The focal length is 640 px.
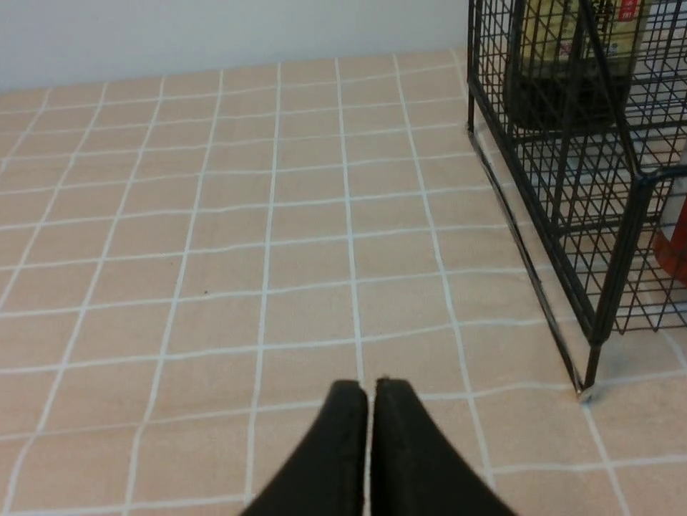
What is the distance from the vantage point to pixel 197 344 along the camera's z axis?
0.317m

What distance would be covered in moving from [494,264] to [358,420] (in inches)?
10.25

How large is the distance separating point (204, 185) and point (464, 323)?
20.5 centimetres

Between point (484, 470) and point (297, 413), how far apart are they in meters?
0.081

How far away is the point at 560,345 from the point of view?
297 millimetres

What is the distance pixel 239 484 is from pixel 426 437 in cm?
18.4

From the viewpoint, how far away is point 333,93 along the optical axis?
51.4 cm

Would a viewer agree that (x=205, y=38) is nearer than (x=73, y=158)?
No

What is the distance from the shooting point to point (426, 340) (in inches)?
12.08

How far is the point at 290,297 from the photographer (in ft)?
1.107

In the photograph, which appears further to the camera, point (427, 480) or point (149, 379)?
point (149, 379)

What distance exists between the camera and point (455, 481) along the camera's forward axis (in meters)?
0.081

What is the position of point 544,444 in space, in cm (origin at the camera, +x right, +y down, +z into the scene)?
(8.1, 7.5, 25.9)

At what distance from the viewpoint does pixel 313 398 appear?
286 millimetres

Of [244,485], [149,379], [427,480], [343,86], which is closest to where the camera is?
[427,480]

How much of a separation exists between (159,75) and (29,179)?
0.163m

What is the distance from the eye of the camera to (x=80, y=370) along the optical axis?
0.310 metres

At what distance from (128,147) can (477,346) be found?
0.302 m

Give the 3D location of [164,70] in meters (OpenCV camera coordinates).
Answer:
(-0.153, -0.160, 0.561)

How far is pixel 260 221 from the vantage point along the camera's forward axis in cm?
39.2

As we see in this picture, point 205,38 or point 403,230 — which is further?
point 205,38

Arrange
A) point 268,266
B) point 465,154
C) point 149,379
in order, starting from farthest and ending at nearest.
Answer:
point 465,154, point 268,266, point 149,379

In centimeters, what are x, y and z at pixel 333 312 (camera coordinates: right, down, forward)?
(-0.5, 2.8, 32.7)
